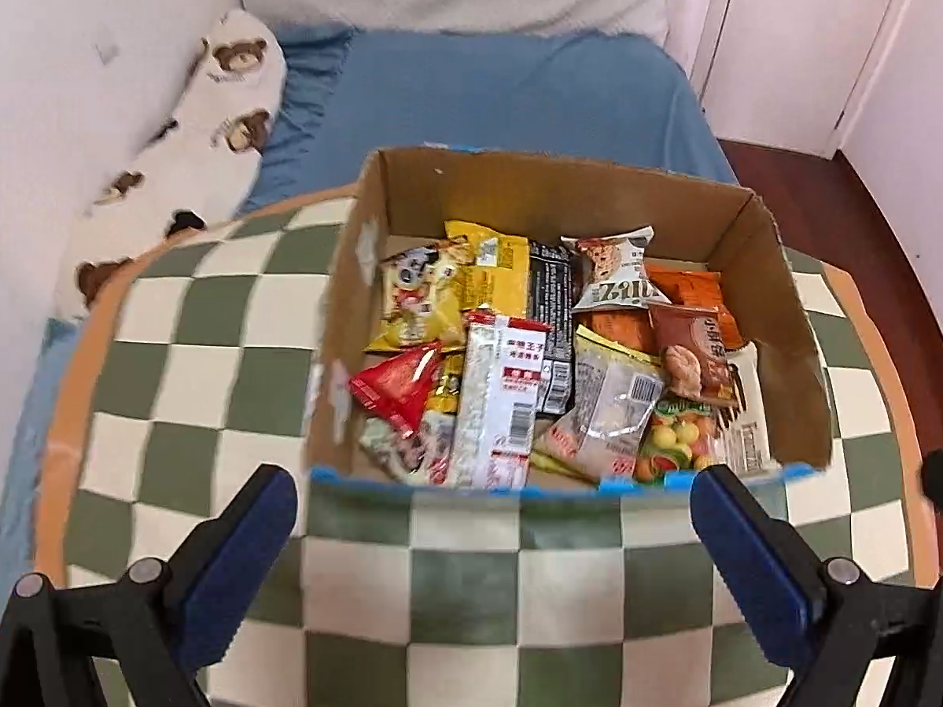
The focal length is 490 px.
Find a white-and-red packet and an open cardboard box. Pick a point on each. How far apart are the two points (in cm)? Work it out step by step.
White-and-red packet: pixel (502, 403), depth ~ 33.3 cm
Open cardboard box: pixel (790, 336), depth ~ 32.2 cm
Offset across the image ~ 22.6 cm
Depth offset = 33.3 - 32.2 = 1.1 cm
Distance = sqrt(offset across the image**2 + depth offset**2) = sqrt(22.6**2 + 1.1**2) = 22.6 cm
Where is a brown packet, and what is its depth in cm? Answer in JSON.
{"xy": [691, 355], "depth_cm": 32.9}
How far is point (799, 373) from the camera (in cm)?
30.6
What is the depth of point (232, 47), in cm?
106.0
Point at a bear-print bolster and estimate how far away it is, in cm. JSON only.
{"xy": [188, 147], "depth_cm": 94.2}
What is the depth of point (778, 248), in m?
0.338
